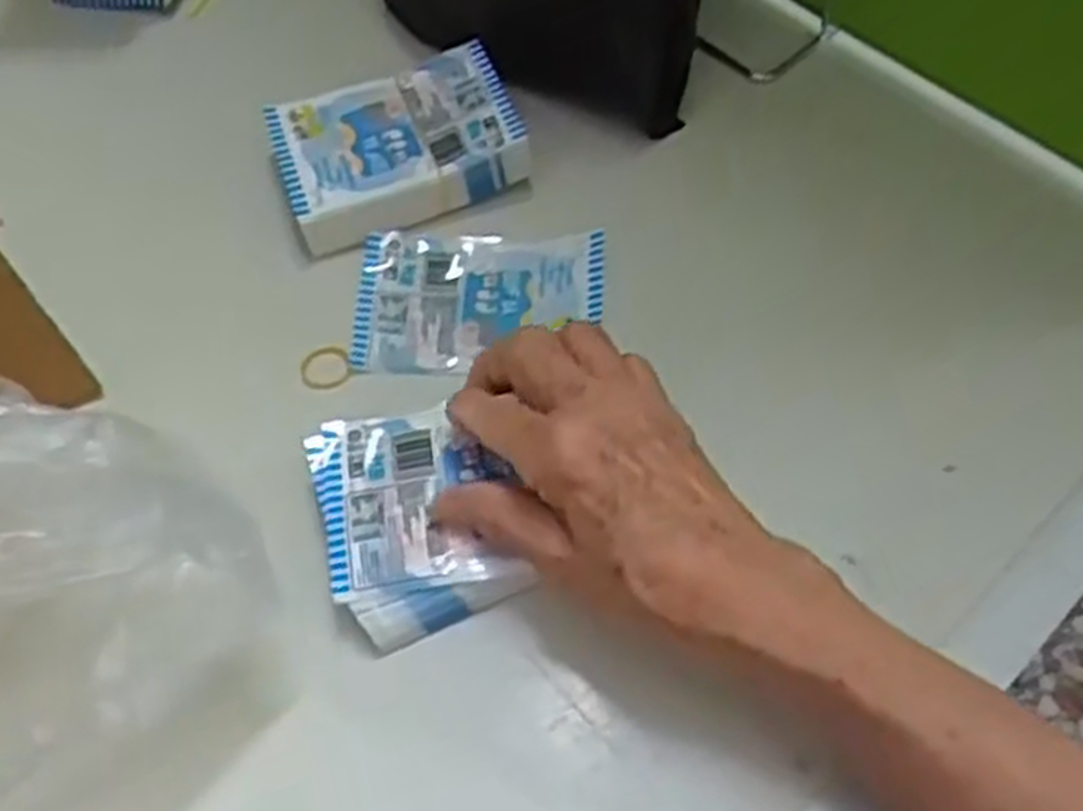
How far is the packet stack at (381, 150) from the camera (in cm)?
50.1
